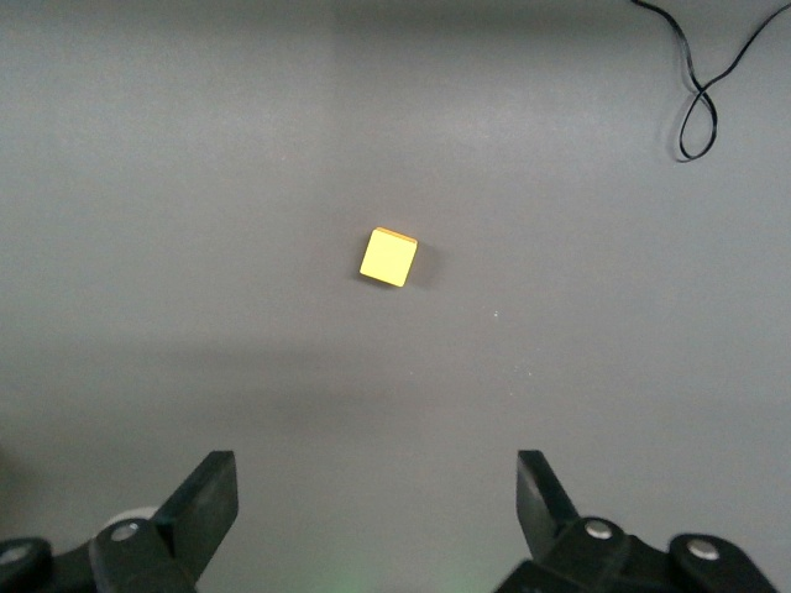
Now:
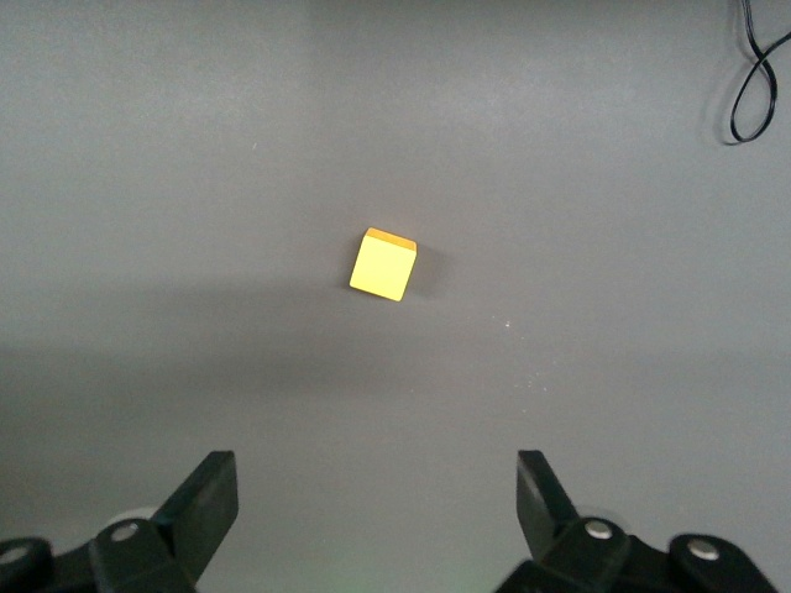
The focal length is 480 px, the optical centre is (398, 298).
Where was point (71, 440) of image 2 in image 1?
[108, 413]
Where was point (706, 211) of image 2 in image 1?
[665, 218]
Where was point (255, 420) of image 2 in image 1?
[272, 398]
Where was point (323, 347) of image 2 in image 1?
[334, 332]
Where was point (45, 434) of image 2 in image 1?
[86, 407]
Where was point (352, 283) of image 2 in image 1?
[361, 271]
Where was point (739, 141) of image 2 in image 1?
[689, 158]
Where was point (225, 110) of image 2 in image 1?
[261, 128]
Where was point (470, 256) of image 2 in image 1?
[463, 253]
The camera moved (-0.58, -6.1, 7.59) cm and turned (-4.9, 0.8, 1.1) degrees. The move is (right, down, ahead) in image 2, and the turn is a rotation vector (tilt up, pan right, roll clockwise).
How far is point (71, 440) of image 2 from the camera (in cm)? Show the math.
Same point in image 1: (108, 413)
Lens distortion: small
Without the rotation = (108, 413) rotated by (4.9, -0.8, -1.1) degrees = (106, 377)
Shift in y = 377 − 440 = -63 px
Pixels from centre = 377 − 298 = 79 px
Depth = (focal length × move down − pixels from centre × move ahead) / shift = (480 × (-6.1) − 79 × 7.59) / (-63) = (-2928 − 599.61) / (-63) = -3527.61 / (-63) = 56.0 cm
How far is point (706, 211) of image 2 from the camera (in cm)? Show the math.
Same point in image 1: (665, 218)
Lens distortion: small
Without the rotation = (665, 218) rotated by (4.9, -0.8, -1.1) degrees = (659, 171)
Shift in x = 659 − 706 = -47 px
Pixels from centre = 659 − 398 = 261 px
Depth = (focal length × move right − pixels from centre × move ahead) / shift = (480 × (-0.58) − 261 × 7.59) / (-47) = (-278.4 − 1980.99) / (-47) = -2259.39 / (-47) = 48.1 cm
